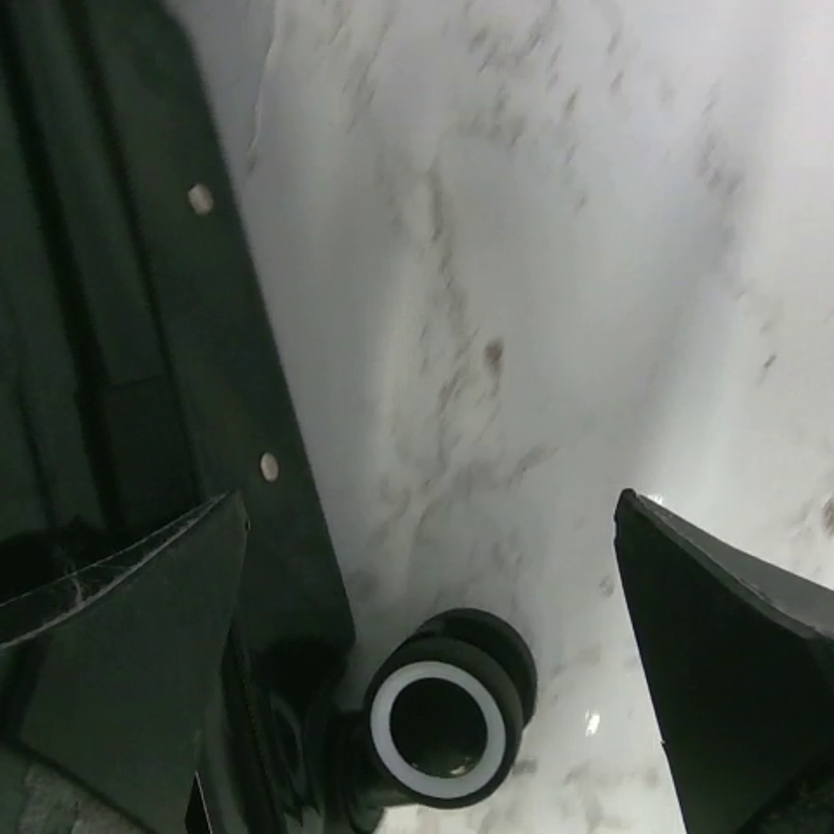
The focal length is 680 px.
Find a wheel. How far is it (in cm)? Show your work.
Location: (445, 713)
Endpoints: (386, 664), (502, 780)
Size in pixels = √((502 - 386)² + (780 - 664)²) = 164 px
Real size ≈ 5.3 cm
Depth = focal length × real size / size in pixels = 680 × 5.3 / 164 = 22.0 cm
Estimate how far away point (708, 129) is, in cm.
22.6
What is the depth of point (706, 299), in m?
0.233
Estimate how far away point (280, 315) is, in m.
0.270
